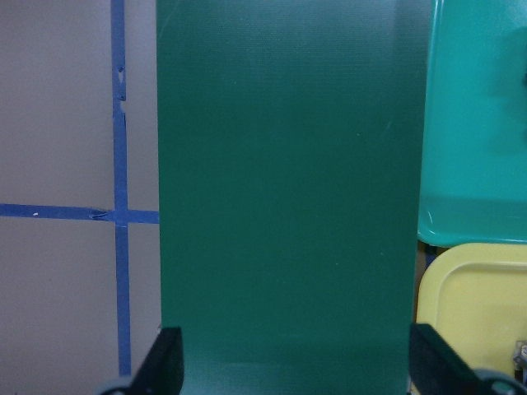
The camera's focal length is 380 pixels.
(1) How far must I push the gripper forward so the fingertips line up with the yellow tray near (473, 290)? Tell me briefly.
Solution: Looks like 12.9 cm.
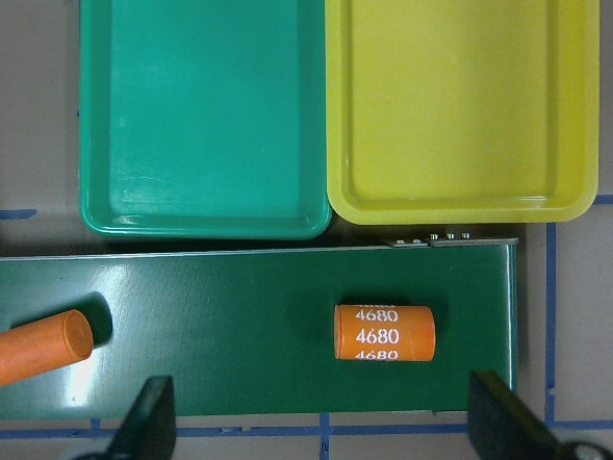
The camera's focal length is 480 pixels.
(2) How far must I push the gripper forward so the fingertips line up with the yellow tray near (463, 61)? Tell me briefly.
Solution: Looks like 35.4 cm.
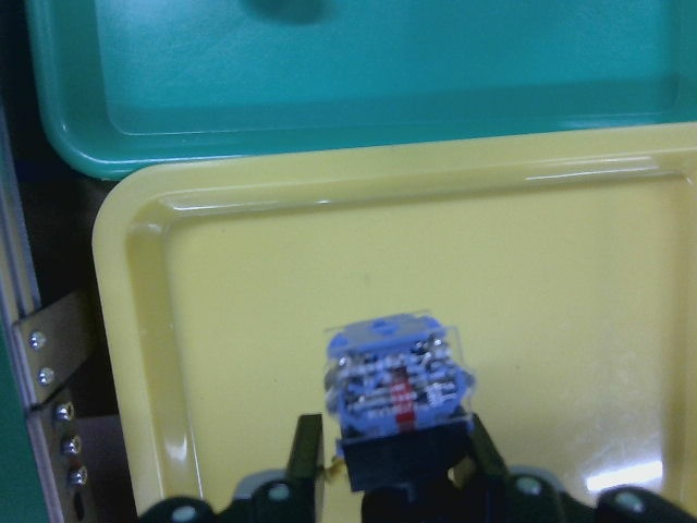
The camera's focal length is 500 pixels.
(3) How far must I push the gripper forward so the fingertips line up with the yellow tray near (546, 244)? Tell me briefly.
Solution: Looks like 12.1 cm.
